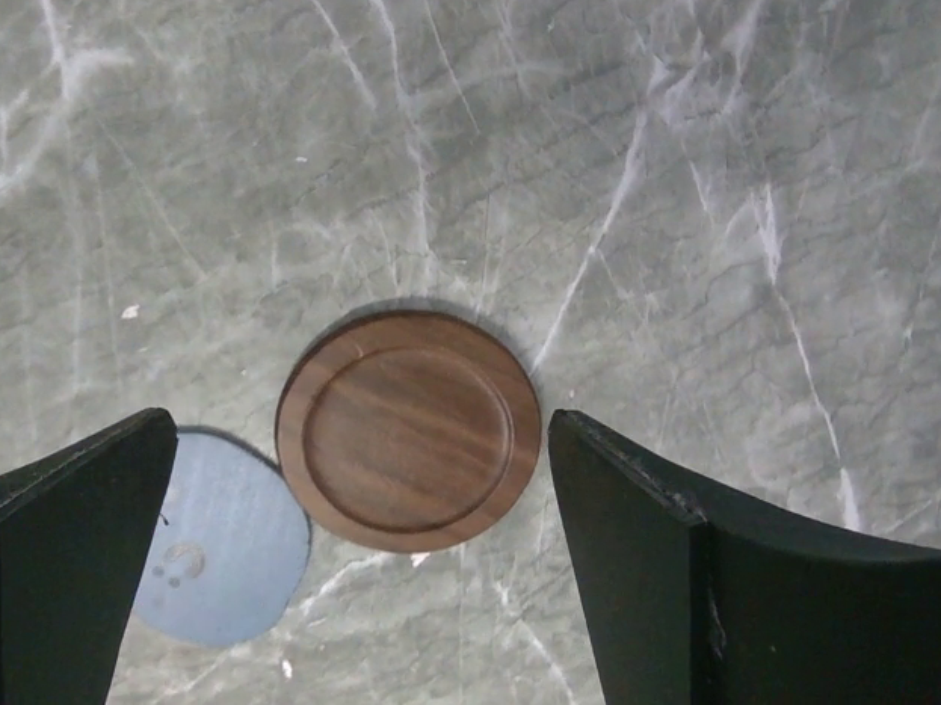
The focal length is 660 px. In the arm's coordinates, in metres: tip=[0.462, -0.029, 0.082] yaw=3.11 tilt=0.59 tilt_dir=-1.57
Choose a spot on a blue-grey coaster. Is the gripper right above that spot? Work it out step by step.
Blue-grey coaster: pixel (228, 554)
Going straight down, the gripper lands at: (372, 340)
Gap right in the picture ≈ -0.053 m
Gap up in the picture ≈ -0.084 m
Picture right, in the arm's axes = (cos(yaw), sin(yaw)) = (cos(3.11), sin(3.11)) = (-1.000, 0.032)
Picture up, in the arm's axes = (-sin(yaw), cos(yaw)) = (-0.032, -1.000)
Move = gap right * picture right + gap up * picture up = -0.053 * (-1.000, 0.032) + (-0.084) * (-0.032, -1.000) = (0.056, 0.082) m
New position = tip + move = (0.462, -0.029) + (0.056, 0.082) = (0.518, 0.053) m
Distance to move = sqrt(0.056^2 + 0.082^2) = 0.099 m
Lined up (within 0.02 m)? 0.099 >= 0.02, so no
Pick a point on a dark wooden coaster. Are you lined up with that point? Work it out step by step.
Dark wooden coaster: pixel (411, 417)
Going straight down, the gripper lands at: (372, 340)
Gap right in the picture ≈ 0.013 m
Gap up in the picture ≈ -0.028 m
Picture right, in the arm's axes = (cos(yaw), sin(yaw)) = (cos(3.11), sin(3.11)) = (-1.000, 0.032)
Picture up, in the arm's axes = (-sin(yaw), cos(yaw)) = (-0.032, -1.000)
Move = gap right * picture right + gap up * picture up = 0.013 * (-1.000, 0.032) + (-0.028) * (-0.032, -1.000) = (-0.012, 0.028) m
New position = tip + move = (0.462, -0.029) + (-0.012, 0.028) = (0.450, -0.001) m
Distance to move = sqrt((-0.012)^2 + 0.028^2) = 0.030 m
Lined up (within 0.02 m)? 0.030 >= 0.02, so no
